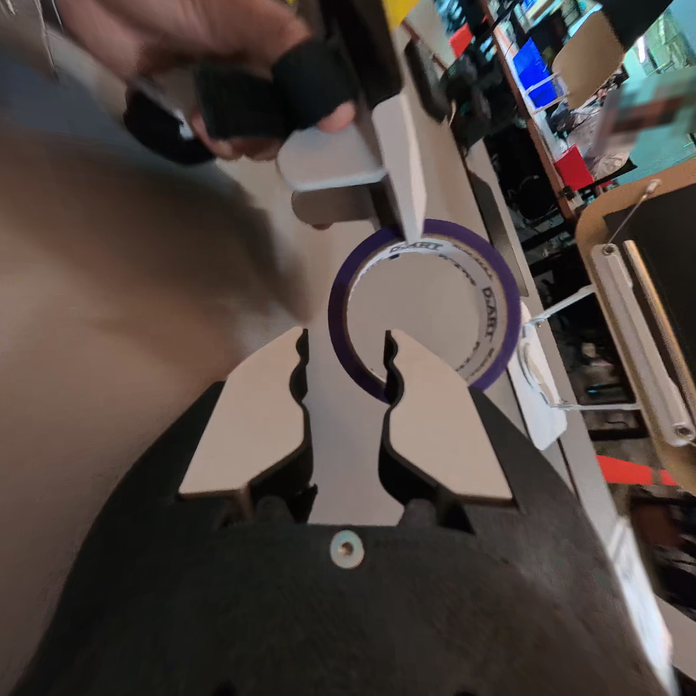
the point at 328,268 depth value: 9.4 inches
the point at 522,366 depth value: 16.7 inches
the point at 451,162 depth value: 19.8 inches
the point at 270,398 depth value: 3.5 inches
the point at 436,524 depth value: 2.5 inches
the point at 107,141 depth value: 6.2 inches
